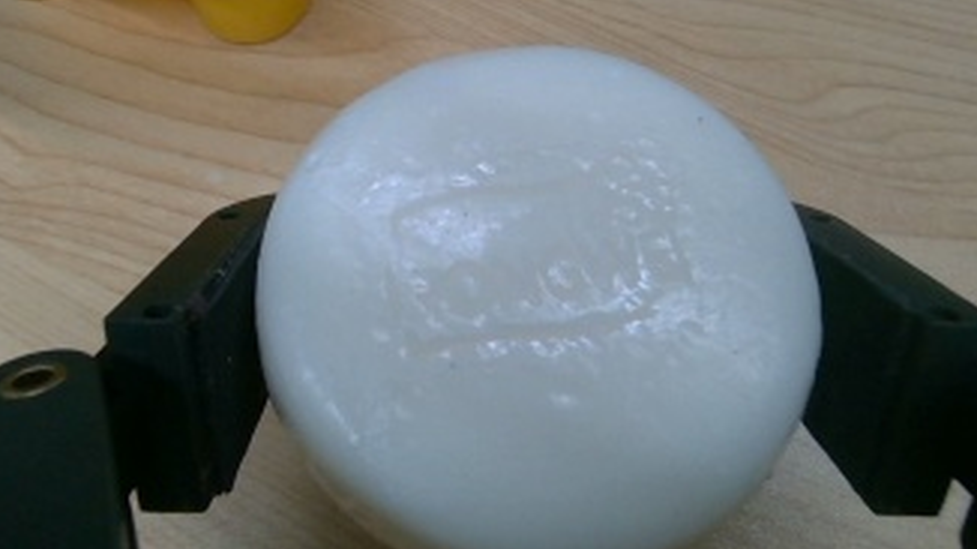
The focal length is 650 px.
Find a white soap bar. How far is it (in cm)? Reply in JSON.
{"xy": [537, 292], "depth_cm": 6.9}
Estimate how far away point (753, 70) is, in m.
0.154
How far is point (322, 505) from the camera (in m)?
0.111
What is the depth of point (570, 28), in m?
0.161
